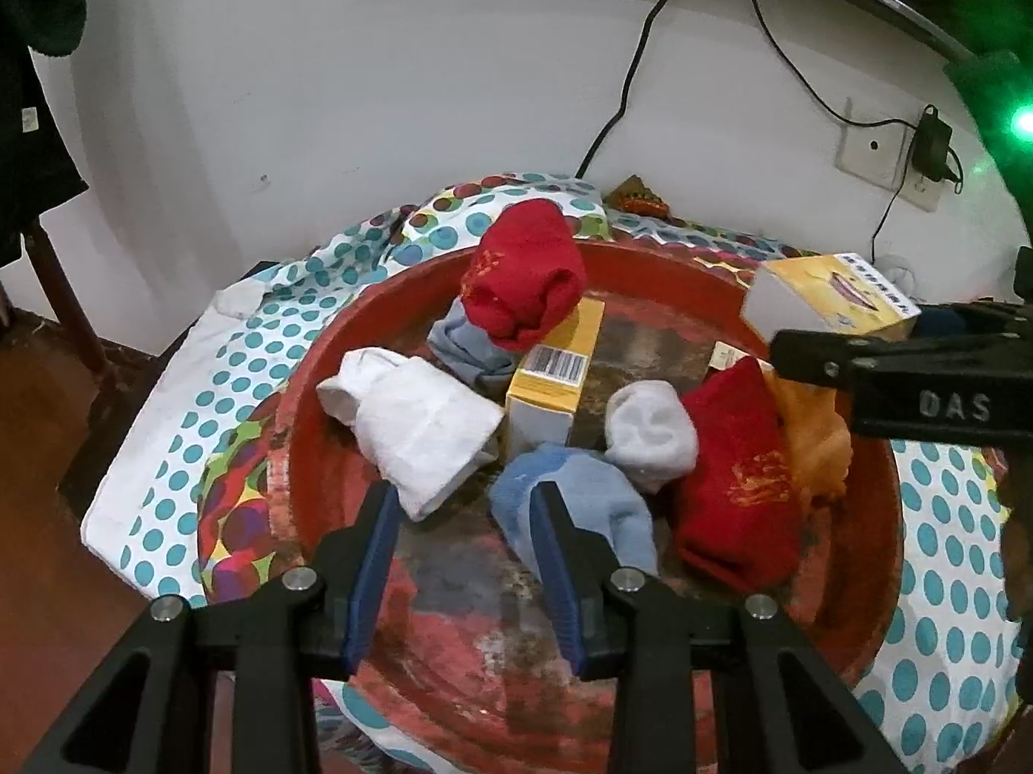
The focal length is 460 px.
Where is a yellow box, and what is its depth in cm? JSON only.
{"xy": [545, 388], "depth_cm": 18.7}
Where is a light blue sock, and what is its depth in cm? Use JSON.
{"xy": [599, 495], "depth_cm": 15.1}
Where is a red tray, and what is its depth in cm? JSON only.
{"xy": [463, 666], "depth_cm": 14.8}
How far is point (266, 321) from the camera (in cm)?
55.6
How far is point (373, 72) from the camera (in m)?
0.445
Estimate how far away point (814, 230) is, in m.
0.394
